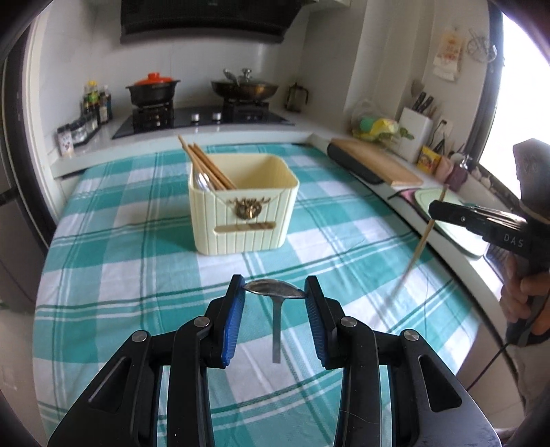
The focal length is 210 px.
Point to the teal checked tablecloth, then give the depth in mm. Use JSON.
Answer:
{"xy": [137, 240], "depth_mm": 332}

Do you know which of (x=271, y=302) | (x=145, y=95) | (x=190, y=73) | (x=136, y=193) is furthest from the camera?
(x=190, y=73)

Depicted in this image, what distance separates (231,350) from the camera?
3.06 inches

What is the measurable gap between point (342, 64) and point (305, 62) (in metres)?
0.338

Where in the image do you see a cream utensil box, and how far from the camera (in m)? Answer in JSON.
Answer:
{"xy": [245, 206], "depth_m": 0.290}

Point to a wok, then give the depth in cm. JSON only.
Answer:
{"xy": [244, 87], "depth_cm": 73.0}

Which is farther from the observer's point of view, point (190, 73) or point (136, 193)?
point (190, 73)

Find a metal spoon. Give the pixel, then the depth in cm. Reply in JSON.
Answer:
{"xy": [275, 290], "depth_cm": 11.5}

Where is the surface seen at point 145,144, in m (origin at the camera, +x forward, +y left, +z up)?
(0.558, 0.412, 0.267)

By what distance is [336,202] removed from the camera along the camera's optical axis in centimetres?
52.9

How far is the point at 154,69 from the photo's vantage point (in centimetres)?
76.0

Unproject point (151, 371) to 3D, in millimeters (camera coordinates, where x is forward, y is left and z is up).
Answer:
(56, 46, -54)

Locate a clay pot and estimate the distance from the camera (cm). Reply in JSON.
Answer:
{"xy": [153, 87], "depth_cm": 60.5}

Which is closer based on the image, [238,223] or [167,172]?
[238,223]

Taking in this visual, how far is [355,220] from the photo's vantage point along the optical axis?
0.483m

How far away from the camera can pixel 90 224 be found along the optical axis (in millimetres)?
335

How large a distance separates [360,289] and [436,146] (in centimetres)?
92.4

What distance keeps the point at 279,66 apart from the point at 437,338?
57.09 inches

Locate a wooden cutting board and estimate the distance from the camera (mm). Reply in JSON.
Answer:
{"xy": [378, 160], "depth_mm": 645}

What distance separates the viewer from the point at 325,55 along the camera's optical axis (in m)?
0.856

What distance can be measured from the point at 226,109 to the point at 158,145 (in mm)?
459

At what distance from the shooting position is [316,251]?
38.7 centimetres

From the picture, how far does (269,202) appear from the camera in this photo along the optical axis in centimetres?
29.9
